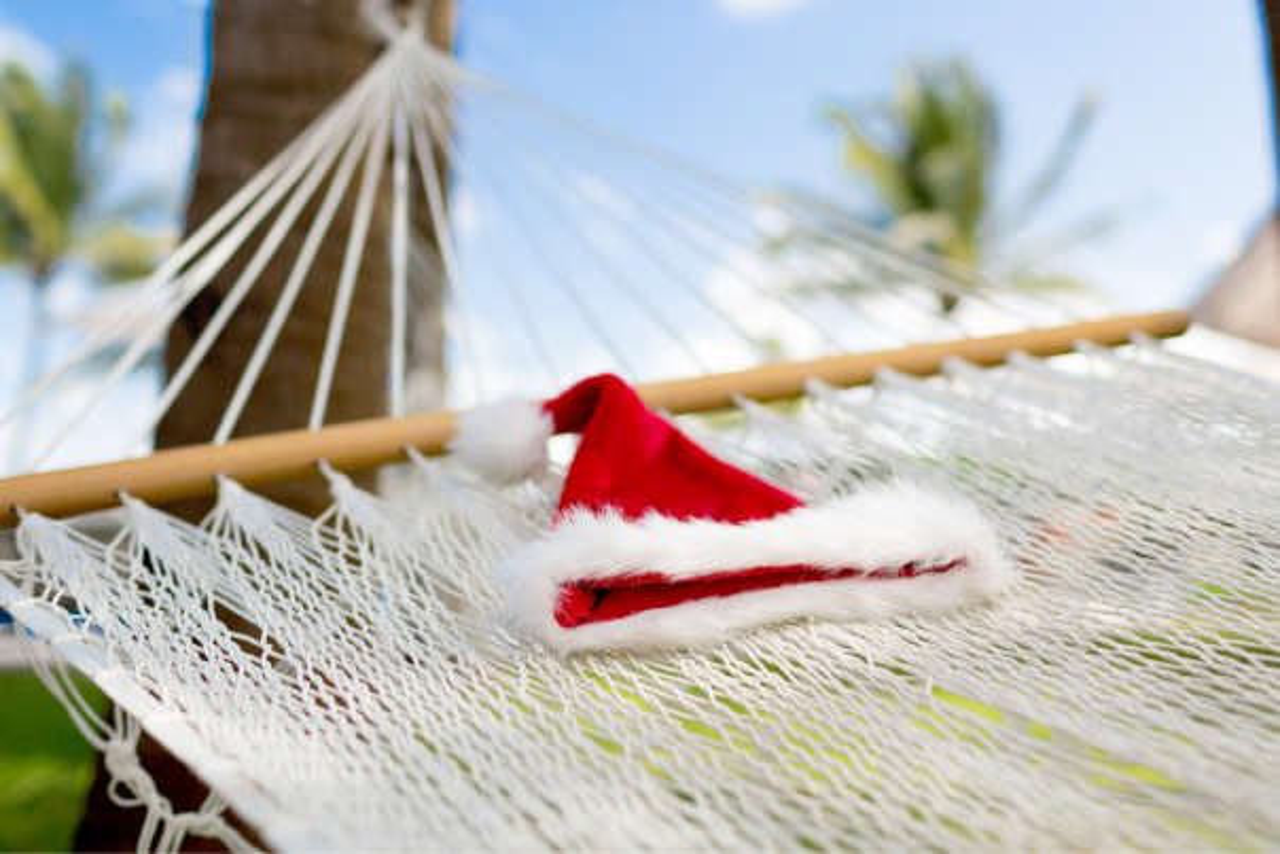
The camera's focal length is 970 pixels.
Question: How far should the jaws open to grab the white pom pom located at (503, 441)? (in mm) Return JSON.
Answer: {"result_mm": 55}

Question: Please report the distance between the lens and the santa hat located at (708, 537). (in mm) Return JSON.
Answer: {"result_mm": 496}

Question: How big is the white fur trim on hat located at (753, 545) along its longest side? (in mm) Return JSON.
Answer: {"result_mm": 253}

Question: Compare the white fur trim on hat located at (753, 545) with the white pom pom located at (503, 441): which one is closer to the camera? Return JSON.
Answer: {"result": "white fur trim on hat"}

